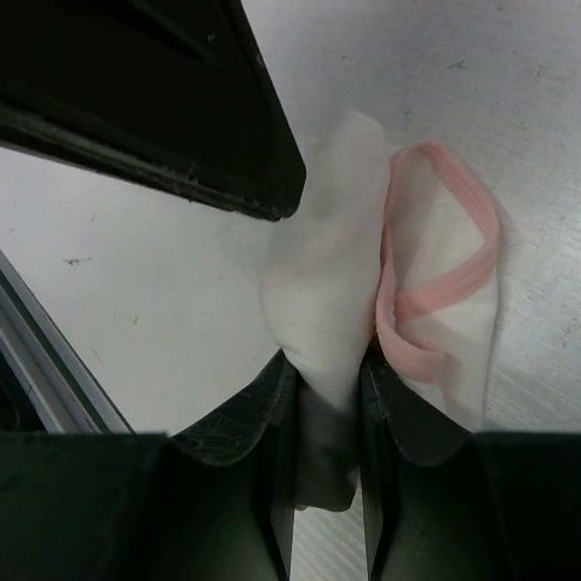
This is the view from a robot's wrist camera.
Suppose a robot drags the pink edging at (419, 362) a little to the right. Relative to the image, is that toward the centre or away from the centre? away from the centre
Cropping in from just one edge, from which edge, bottom or top, would the small white pink-edged cloth brief at (386, 248) survive longer than the pink edging at (419, 362)? bottom
If only the right half of the picture were kept, would the small white pink-edged cloth brief at (386, 248) be cropped out? no
